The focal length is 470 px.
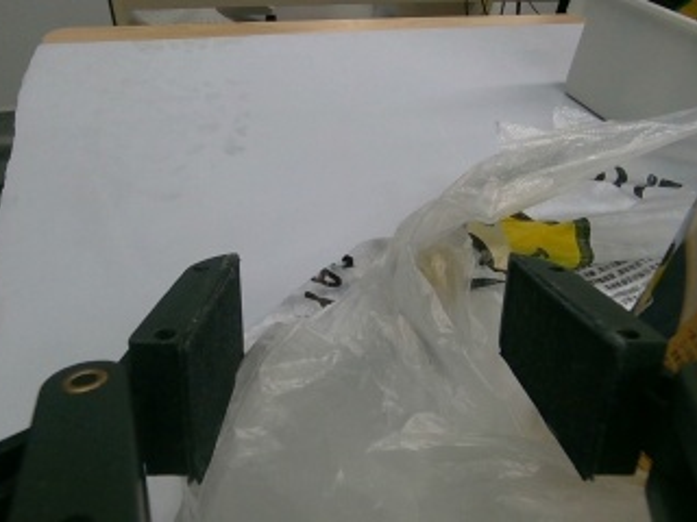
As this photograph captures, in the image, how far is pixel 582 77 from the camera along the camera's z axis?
1.216ft

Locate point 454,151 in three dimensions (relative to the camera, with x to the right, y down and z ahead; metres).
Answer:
(0.067, -0.070, 0.306)

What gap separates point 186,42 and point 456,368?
35.9 centimetres

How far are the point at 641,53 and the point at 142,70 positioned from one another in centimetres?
34.6

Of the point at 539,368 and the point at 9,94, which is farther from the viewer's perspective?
the point at 9,94

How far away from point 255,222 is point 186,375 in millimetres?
173

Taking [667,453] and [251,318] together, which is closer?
[667,453]

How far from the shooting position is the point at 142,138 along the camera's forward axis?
278mm

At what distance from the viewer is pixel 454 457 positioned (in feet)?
0.47

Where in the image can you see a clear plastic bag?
[386, 401]

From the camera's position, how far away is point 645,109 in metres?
0.33

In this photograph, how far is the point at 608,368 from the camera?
2.76 inches

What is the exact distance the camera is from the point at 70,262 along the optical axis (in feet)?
0.66

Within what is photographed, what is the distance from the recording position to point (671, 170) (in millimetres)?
268

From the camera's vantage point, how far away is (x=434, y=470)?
0.14 m

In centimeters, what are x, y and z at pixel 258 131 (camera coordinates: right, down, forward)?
(-5.8, -8.2, 29.8)

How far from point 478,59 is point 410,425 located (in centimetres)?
37.0

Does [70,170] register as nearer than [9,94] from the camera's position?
Yes
